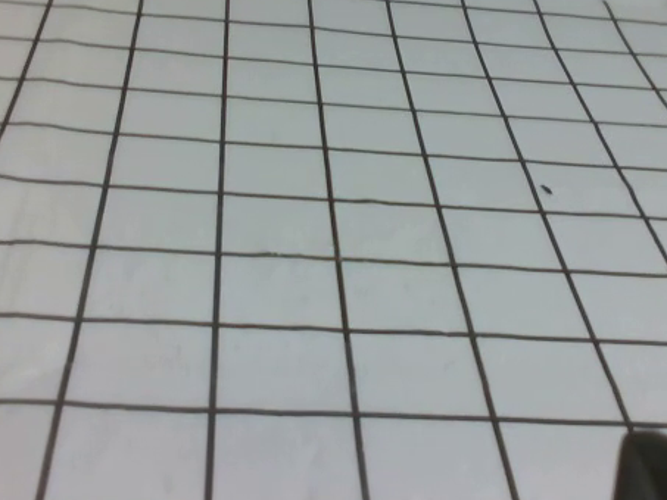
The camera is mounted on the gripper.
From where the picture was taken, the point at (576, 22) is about 577 millimeters away.
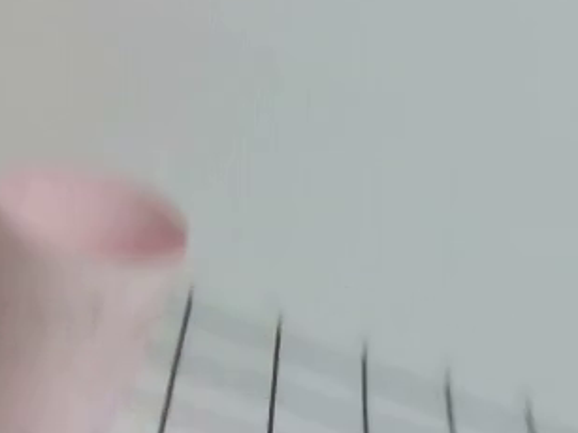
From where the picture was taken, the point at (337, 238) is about 587 millimeters away.
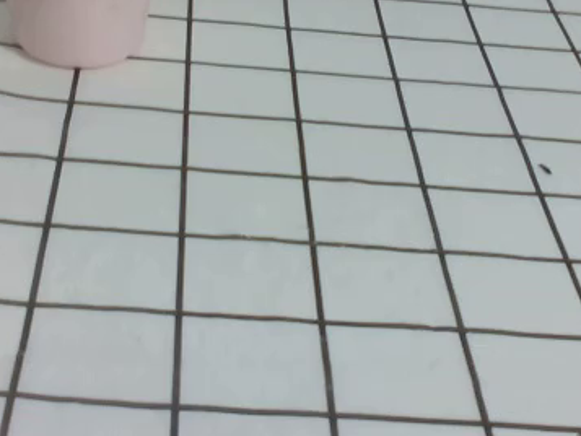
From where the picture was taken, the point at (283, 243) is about 383 millimeters away.
